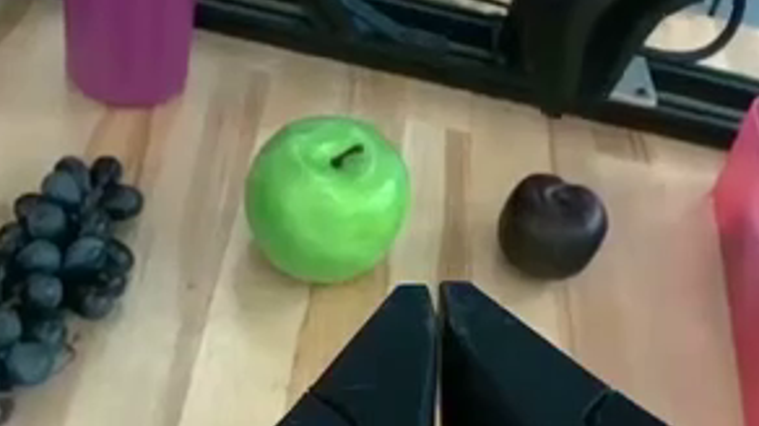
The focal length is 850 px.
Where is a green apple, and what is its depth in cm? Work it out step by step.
Pixel: (331, 175)
Endpoints: (245, 200), (409, 200)
Size in pixels = 409 - 245 = 164 px
Actual size ~ 7.8 cm
Depth = focal length * actual size / size in pixels = 850 * 7.8 / 164 = 40.4 cm
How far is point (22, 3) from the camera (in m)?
0.540
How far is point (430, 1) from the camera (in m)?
0.611
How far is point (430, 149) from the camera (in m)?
0.528
